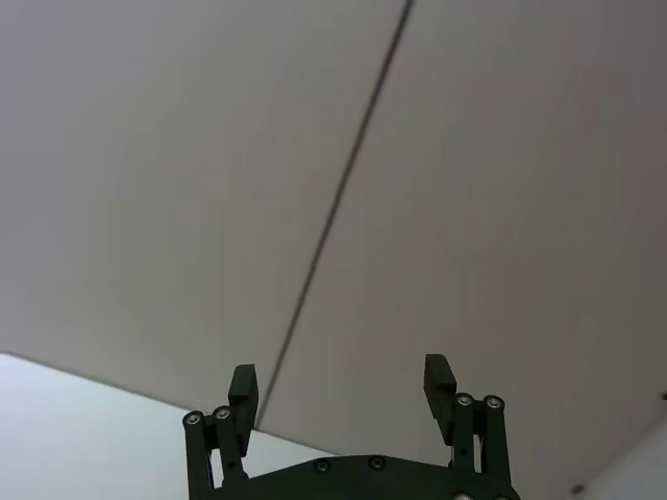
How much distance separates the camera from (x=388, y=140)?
12.33 inches

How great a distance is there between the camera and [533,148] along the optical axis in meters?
0.301

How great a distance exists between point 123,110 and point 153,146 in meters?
0.035

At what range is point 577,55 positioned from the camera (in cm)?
26.9

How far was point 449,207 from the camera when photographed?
0.332m

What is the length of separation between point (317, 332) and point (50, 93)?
1.038ft

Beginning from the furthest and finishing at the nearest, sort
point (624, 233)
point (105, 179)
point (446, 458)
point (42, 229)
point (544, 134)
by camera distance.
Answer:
point (446, 458) > point (42, 229) > point (105, 179) > point (624, 233) > point (544, 134)

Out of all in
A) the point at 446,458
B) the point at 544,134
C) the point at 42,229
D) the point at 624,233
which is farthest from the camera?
the point at 446,458

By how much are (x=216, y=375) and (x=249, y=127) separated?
294 millimetres

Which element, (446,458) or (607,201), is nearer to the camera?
(607,201)

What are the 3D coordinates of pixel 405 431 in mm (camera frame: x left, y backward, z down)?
(-88, -477, 212)

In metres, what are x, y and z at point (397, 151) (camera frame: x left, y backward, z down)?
(-0.051, -0.316, -0.076)

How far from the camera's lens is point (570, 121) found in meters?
0.289

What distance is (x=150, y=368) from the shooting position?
0.488 m

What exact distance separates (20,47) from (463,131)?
35.0 centimetres

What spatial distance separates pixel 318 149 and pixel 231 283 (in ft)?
0.535

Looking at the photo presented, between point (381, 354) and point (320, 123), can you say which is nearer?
point (320, 123)

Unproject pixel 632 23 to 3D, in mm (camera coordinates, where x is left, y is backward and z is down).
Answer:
(-189, -256, -143)

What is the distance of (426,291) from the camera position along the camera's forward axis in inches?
14.75

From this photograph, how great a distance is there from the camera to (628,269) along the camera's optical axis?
33.7 centimetres

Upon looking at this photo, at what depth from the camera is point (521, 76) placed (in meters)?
0.279

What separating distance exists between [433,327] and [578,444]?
231 millimetres

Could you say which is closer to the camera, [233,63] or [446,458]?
[233,63]
